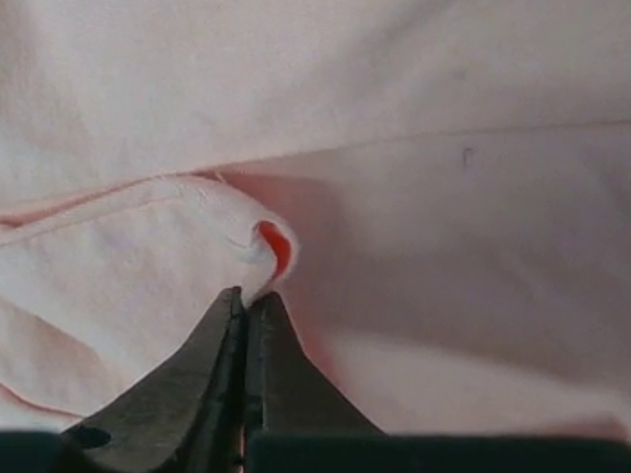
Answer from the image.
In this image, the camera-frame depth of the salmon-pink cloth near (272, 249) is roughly 143mm.
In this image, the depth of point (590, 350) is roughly 141mm.
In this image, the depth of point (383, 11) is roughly 114mm.
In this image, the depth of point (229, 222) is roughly 142mm.
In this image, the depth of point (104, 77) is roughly 133mm.
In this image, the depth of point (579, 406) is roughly 148mm.
